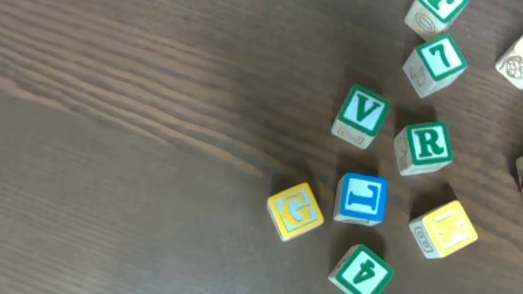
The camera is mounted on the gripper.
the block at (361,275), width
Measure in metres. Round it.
0.03 metres
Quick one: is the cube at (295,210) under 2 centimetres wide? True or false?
false
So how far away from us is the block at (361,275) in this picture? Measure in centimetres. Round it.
30 centimetres
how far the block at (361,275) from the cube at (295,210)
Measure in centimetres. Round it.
6 centimetres
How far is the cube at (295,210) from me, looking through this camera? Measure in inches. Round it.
12 inches
